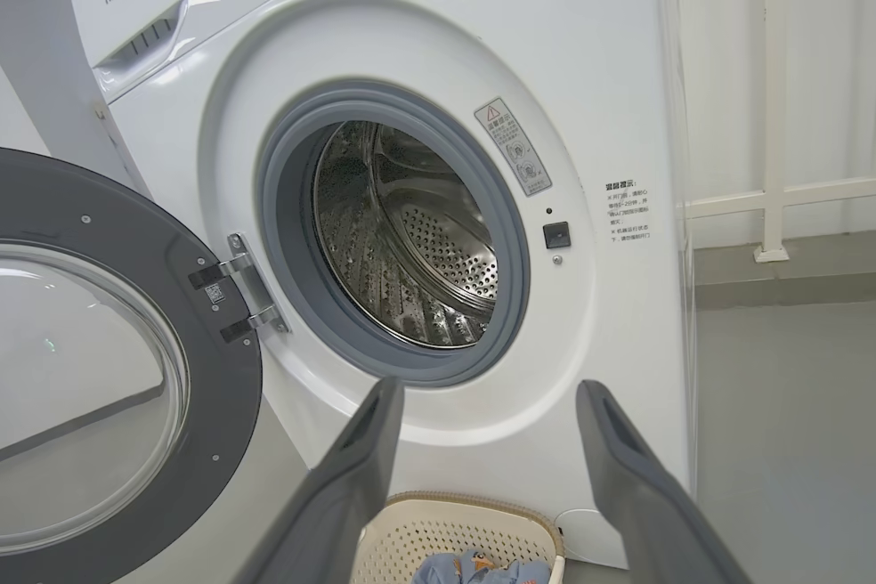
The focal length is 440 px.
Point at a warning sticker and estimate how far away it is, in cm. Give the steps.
Position in the image: (513, 147)
Endpoints: (486, 104), (543, 191)
Size in the image = √((543 - 486)² + (191 - 104)²) = 104 px
Physical size ≈ 8.0 cm
Depth = focal length · physical size / size in the image = 440 · 8.0 / 104 = 33.8 cm
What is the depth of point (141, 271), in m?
0.443
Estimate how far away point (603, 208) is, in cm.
32.6
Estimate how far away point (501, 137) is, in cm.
34.6
